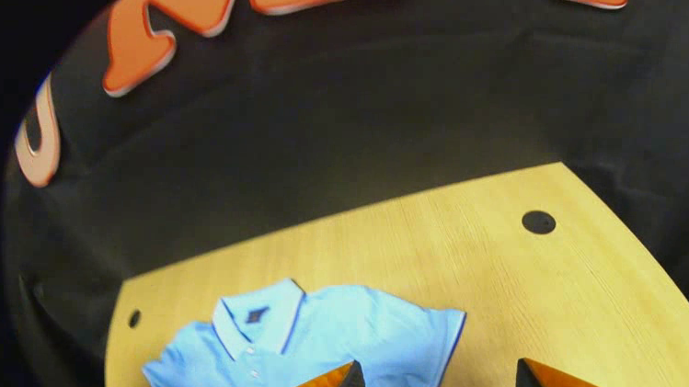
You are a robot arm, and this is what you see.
Prompt: please estimate depth for point (402,378)
Use centimetres.
Response: 24.8 cm

Prompt: I want to know how far point (487,98) is from the camera. Use centimetres.
Response: 35.7 cm

Prompt: Could you check which is nearer to the camera, point (418,267) or point (258,227)?
Response: Point (418,267)

Prompt: Give me the range from the camera to point (605,280). Use centimetres.
Response: 23.4 cm

